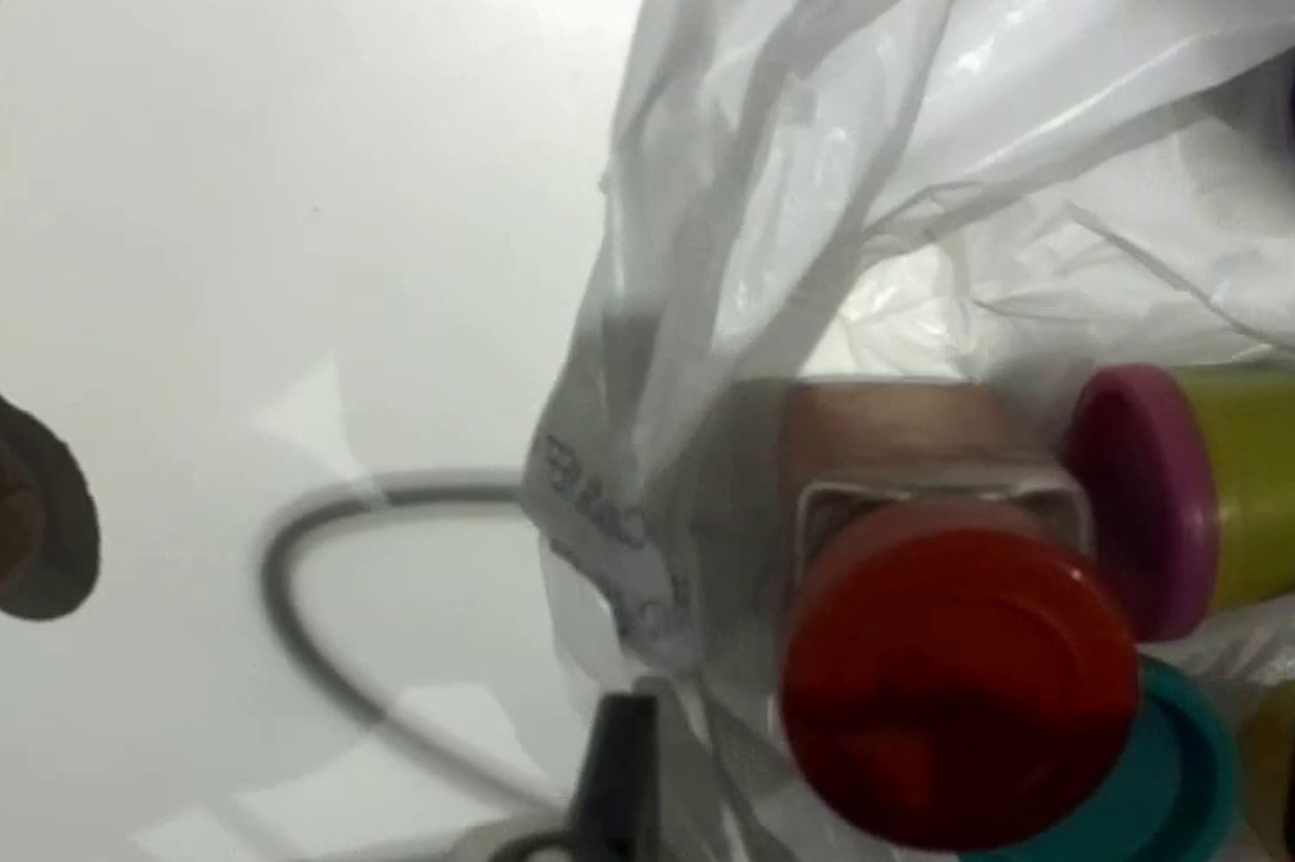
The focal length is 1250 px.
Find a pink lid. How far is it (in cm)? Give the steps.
Position in the image: (1138, 461)
Edges: (1105, 371), (1196, 627)
Size in the image = √((1196 - 1105)² + (627 - 371)²) = 272 px
Physical size ≈ 4.8 cm
Distance = focal length · physical size / size in the image = 1250 · 4.8 / 272 = 22.1 cm
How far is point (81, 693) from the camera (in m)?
0.273
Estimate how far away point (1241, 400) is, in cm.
21.3
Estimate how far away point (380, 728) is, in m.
0.275
